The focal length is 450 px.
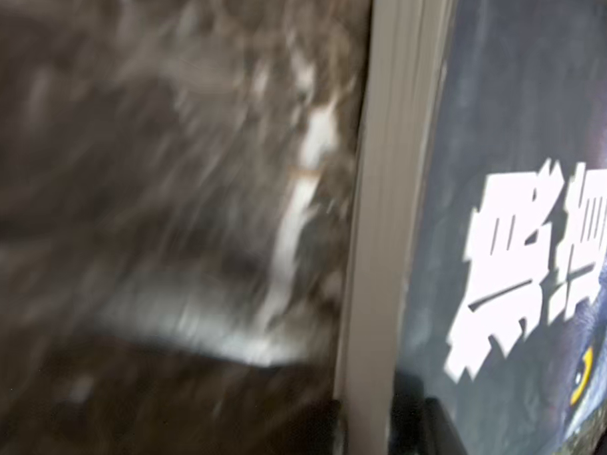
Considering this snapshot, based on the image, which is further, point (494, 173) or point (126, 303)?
point (494, 173)

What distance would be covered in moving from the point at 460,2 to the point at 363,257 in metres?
0.05

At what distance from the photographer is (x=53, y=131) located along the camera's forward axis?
0.06 metres

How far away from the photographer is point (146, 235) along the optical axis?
7.0 cm

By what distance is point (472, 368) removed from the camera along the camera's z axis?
110 mm

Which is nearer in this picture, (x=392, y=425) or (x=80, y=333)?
(x=80, y=333)

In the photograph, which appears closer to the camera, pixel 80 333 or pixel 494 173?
pixel 80 333

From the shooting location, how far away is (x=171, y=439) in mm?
82

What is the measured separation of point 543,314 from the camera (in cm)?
12.9

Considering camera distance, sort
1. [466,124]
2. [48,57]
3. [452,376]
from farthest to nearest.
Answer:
[452,376] → [466,124] → [48,57]

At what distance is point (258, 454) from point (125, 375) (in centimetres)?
3.3

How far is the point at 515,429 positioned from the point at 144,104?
13.5cm

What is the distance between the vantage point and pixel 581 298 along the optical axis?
0.481 ft

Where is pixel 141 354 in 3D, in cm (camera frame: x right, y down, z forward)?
(-2.3, 1.7, 7.5)

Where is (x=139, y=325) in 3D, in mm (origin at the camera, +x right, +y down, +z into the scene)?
(-23, 13, 73)

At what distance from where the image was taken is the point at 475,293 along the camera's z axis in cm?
10.2

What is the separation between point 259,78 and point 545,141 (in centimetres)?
7.4

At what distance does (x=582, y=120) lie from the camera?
0.366 feet

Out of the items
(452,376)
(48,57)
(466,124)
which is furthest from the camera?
(452,376)

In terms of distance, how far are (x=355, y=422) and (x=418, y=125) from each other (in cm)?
5.8

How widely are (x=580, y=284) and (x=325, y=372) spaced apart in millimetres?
99

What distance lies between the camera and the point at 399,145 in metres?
0.08

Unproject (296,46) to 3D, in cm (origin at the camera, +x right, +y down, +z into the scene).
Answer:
(-0.1, -2.9, 7.6)
